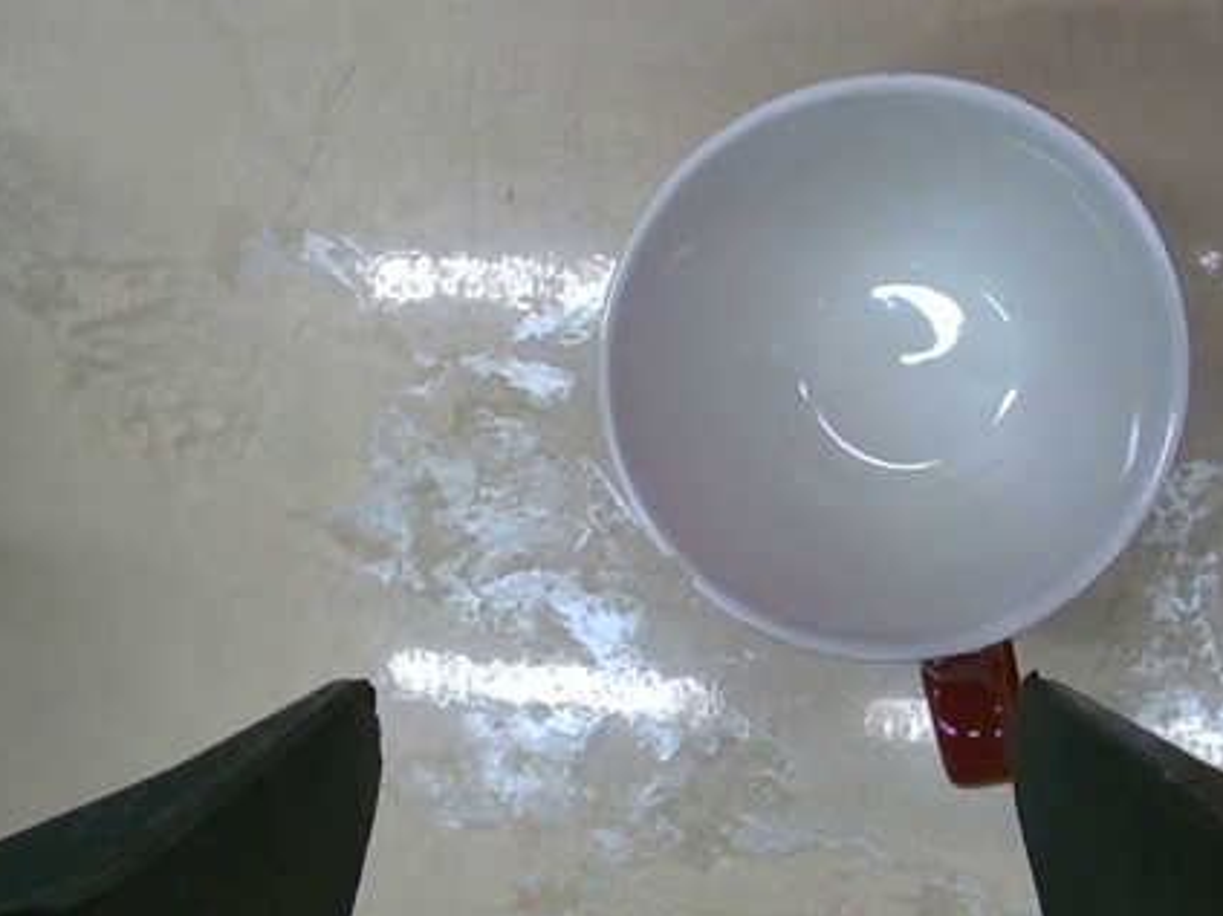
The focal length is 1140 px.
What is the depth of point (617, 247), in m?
0.307
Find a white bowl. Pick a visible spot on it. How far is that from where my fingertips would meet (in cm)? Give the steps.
Where the fingertips would meet: pixel (691, 706), depth ≈ 14.9 cm
White bowl: pixel (894, 327), depth ≈ 29.0 cm
Forward = object depth − fingertip depth = 29.0 − 14.9 = 14.1 cm
Right of the fingertips ≈ 5.0 cm
Down from the fingertips ≈ -7.9 cm
Distance = √(forward² + right² + down²) = √(14.1² + 5.0² + (-7.9)²) = 16.9 cm
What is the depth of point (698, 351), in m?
0.252
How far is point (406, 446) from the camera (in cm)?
33.3
